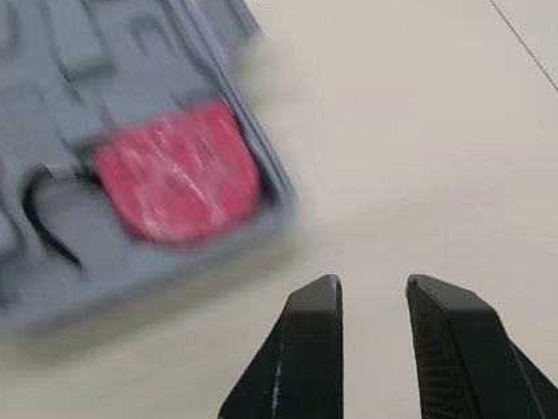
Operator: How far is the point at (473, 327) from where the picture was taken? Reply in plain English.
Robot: Seen from the camera, the point at (473, 327) lies at a depth of 0.068 m.
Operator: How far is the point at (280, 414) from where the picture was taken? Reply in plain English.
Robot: Seen from the camera, the point at (280, 414) lies at a depth of 0.060 m.
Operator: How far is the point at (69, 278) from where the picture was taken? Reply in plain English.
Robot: Seen from the camera, the point at (69, 278) lies at a depth of 0.196 m.
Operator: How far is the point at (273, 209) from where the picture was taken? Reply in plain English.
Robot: Seen from the camera, the point at (273, 209) lies at a depth of 0.209 m.
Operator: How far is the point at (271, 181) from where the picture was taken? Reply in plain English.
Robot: Seen from the camera, the point at (271, 181) lies at a depth of 0.212 m.
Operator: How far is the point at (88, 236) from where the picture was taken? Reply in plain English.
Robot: Seen from the camera, the point at (88, 236) lies at a depth of 0.206 m.
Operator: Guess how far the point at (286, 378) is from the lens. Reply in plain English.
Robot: The point at (286, 378) lies at roughly 0.064 m from the camera.
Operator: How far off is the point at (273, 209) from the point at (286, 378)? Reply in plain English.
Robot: As the crow flies, the point at (286, 378) to the point at (273, 209) is 0.146 m.
